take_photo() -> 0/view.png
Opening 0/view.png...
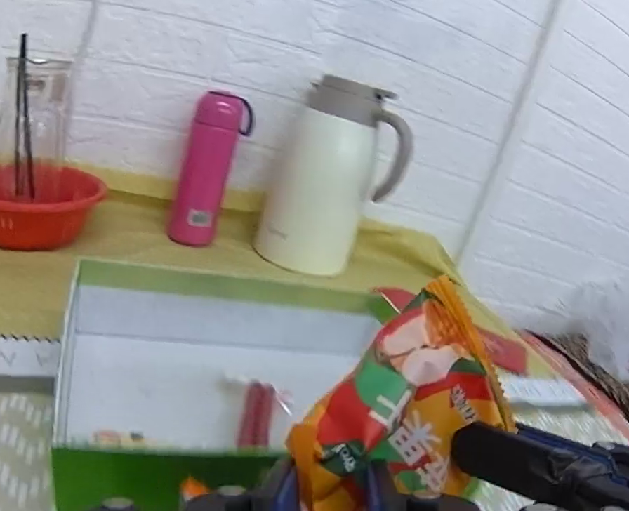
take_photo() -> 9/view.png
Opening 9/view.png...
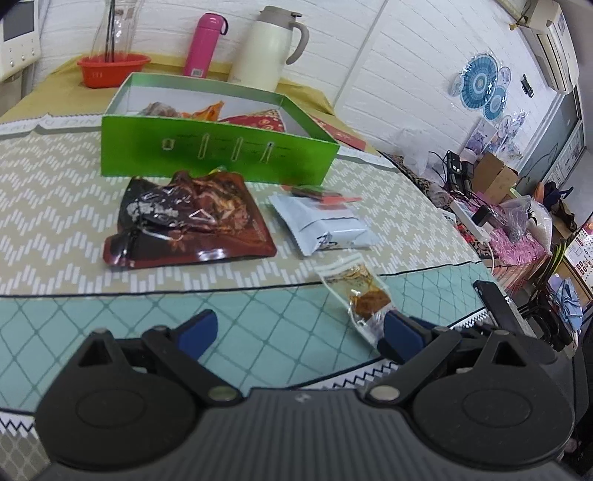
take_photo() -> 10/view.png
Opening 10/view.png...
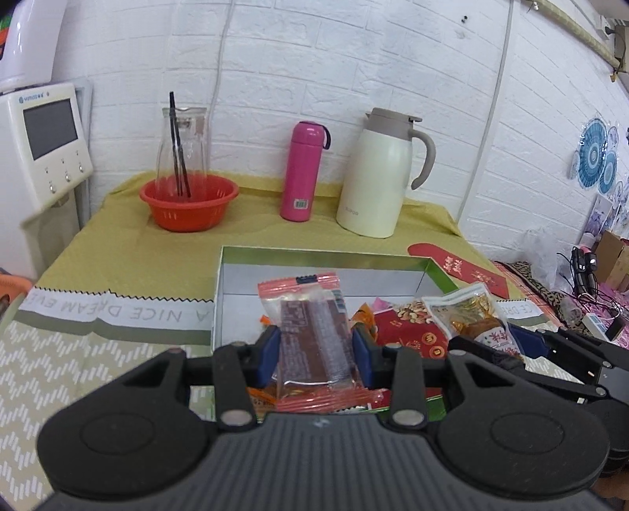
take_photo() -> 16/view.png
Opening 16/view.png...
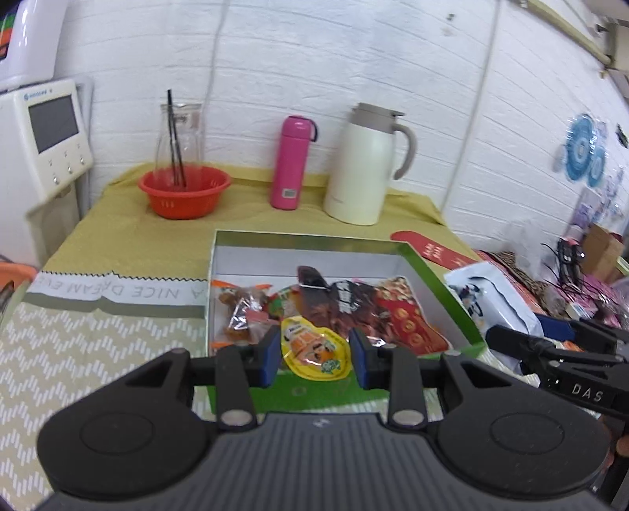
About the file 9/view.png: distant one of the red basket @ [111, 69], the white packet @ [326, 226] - the red basket
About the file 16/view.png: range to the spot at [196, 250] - 42 centimeters
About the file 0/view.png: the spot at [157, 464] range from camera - 23 centimeters
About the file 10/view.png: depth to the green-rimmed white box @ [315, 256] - 35 centimeters
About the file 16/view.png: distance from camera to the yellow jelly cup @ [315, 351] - 15 centimeters
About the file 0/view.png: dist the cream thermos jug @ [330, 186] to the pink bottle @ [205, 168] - 16 centimeters
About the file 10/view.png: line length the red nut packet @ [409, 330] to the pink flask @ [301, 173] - 38 centimeters
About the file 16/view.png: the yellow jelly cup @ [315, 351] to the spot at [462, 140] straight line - 79 centimeters
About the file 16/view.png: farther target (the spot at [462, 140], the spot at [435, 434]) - the spot at [462, 140]
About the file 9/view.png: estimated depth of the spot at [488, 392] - 5 centimeters
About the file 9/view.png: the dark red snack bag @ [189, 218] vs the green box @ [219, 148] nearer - the dark red snack bag
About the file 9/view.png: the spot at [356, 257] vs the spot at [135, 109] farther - the spot at [135, 109]
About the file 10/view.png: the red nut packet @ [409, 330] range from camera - 28 centimeters
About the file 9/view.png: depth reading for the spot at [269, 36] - 51 centimeters
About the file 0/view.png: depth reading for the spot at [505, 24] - 76 centimeters
